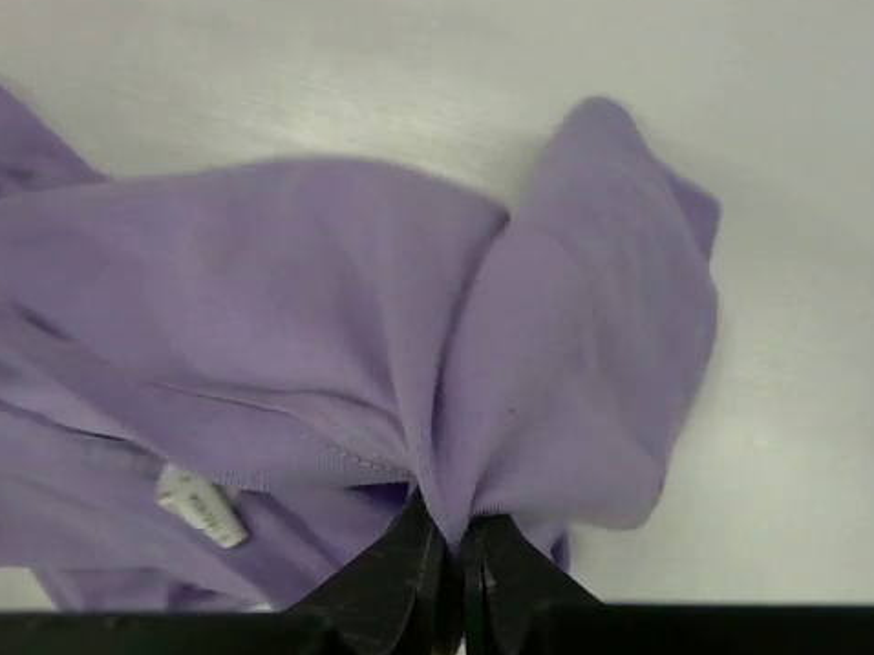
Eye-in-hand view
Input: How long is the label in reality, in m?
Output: 0.03
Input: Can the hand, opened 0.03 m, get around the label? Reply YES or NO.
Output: YES
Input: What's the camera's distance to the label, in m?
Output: 0.22
